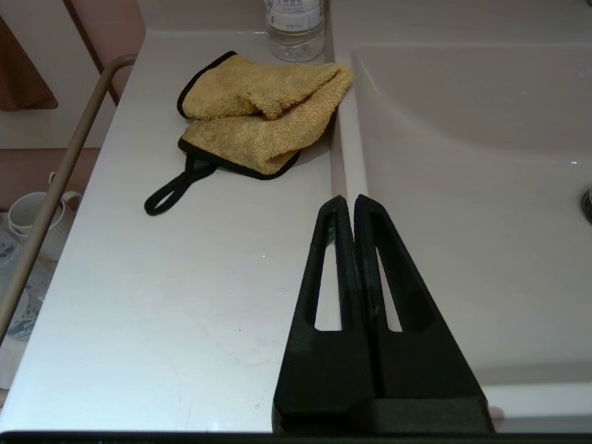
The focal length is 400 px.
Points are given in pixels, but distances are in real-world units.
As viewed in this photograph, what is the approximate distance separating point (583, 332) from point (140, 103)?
18.44 inches

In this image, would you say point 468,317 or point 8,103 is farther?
point 8,103

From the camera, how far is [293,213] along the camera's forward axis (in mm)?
332

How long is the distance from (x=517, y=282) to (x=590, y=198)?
0.139 m

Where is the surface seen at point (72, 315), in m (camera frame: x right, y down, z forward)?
(-0.157, 0.066, 0.285)

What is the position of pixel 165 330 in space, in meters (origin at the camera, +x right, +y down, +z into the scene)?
(-0.089, 0.075, 0.276)

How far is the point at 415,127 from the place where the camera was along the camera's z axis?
44.5 cm

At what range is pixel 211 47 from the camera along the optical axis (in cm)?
49.1

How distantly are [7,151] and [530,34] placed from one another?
919 mm

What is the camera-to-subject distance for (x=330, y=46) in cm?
41.3

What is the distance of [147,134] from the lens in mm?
395

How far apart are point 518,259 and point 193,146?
0.315 m

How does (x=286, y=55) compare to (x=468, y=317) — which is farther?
(x=286, y=55)

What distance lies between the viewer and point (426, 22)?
40.8cm

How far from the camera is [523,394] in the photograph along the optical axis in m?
0.191

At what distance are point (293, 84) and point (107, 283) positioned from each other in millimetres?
215

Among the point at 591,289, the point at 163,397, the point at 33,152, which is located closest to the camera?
the point at 163,397

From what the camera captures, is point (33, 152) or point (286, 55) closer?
point (286, 55)

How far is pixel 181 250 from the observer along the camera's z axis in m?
0.315

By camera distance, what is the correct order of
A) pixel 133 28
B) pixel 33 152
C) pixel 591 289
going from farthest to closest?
pixel 33 152 → pixel 133 28 → pixel 591 289

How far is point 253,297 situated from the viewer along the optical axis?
0.945 feet

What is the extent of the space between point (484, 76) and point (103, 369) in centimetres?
43.6

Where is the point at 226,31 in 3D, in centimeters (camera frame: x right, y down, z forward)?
(-8.6, -24.0, 50.8)
